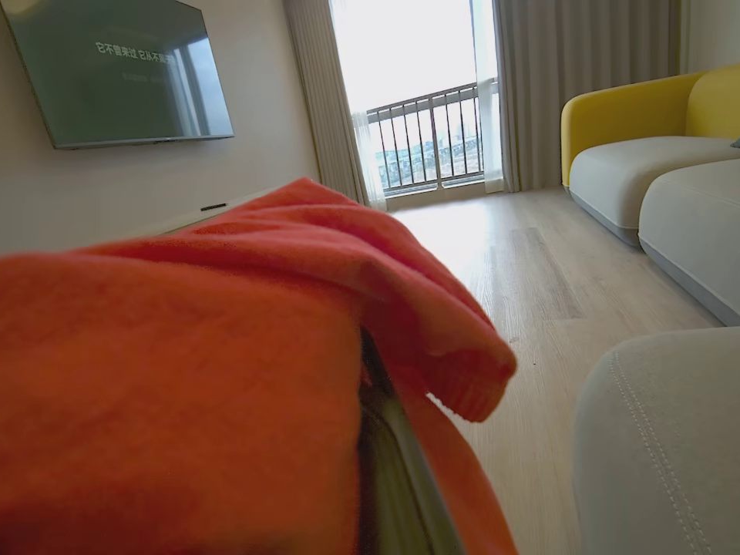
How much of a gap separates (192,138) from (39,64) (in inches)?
30.21

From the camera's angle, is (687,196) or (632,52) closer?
(687,196)

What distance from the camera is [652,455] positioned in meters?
0.343

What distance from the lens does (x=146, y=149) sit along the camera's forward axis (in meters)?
1.811

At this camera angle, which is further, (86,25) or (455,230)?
(455,230)

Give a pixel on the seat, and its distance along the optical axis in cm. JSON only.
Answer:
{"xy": [690, 432], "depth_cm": 33.4}

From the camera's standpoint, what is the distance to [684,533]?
279mm

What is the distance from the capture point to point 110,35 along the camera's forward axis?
5.216ft

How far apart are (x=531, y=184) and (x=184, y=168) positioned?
2.752 m

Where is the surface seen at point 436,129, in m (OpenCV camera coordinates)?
(0.598, -1.345, 3.524)

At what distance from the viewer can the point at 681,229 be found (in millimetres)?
1164

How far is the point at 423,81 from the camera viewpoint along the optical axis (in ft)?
11.146

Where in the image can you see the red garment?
[149,371]

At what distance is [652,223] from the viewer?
1.343m

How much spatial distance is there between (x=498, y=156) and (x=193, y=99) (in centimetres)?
251.5

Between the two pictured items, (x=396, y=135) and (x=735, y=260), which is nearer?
(x=735, y=260)

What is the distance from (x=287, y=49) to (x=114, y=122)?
219.2 cm

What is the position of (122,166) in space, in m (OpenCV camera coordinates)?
(-1.155, -0.519, 1.675)

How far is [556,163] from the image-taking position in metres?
3.265
